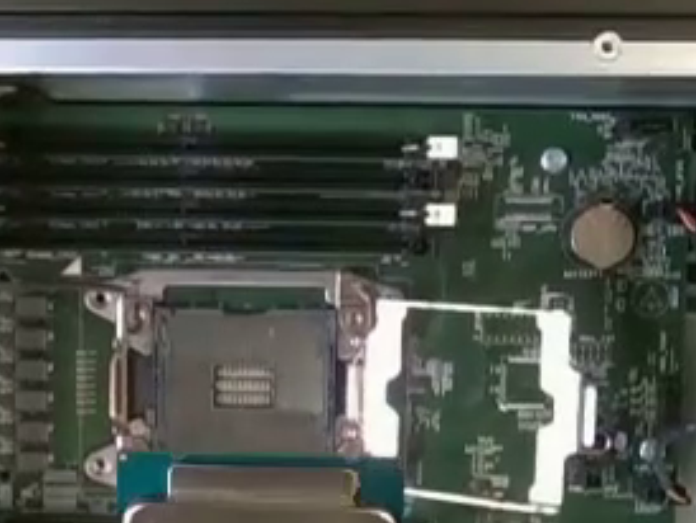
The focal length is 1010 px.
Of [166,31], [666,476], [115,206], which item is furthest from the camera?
[666,476]

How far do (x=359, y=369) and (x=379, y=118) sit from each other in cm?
8.1

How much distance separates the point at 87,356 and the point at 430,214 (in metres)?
0.12

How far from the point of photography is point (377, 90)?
310mm

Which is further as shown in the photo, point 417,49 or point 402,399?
point 402,399

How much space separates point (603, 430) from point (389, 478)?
7.19 inches

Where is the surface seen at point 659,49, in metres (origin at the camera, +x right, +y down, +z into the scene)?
(0.053, -0.036, 0.184)

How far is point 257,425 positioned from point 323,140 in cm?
9.5

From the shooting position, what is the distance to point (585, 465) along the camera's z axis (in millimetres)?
346

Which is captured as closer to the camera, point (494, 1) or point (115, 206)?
point (494, 1)

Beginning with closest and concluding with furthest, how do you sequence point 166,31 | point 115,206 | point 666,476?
point 166,31 < point 115,206 < point 666,476

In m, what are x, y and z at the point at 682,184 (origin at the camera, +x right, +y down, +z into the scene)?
(0.106, -0.025, 0.345)

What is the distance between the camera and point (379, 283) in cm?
33.1

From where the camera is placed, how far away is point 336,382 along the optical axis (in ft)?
1.08

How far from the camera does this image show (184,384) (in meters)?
0.32

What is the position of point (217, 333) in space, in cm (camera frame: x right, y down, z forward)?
(-4.3, 2.4, 32.5)

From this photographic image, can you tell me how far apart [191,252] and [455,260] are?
0.09 m

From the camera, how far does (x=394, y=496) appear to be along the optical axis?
165 mm

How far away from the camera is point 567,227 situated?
1.114 feet

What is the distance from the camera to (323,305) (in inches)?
12.93

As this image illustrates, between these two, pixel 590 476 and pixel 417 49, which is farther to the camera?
pixel 590 476

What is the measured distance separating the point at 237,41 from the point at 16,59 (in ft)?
0.13

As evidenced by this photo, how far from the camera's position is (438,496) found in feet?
1.12
